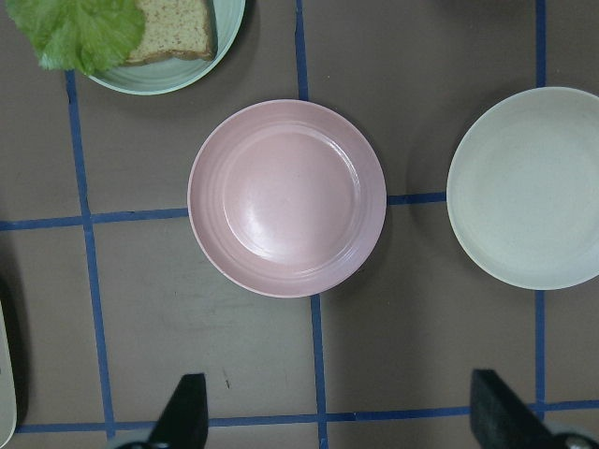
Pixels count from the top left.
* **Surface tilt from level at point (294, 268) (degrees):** 20 deg
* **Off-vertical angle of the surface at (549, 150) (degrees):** 88 deg
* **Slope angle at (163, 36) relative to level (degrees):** 1 deg
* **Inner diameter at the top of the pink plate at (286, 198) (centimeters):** 19 centimeters
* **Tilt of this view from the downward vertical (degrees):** 6 deg
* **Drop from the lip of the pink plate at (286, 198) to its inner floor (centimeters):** 2 centimeters
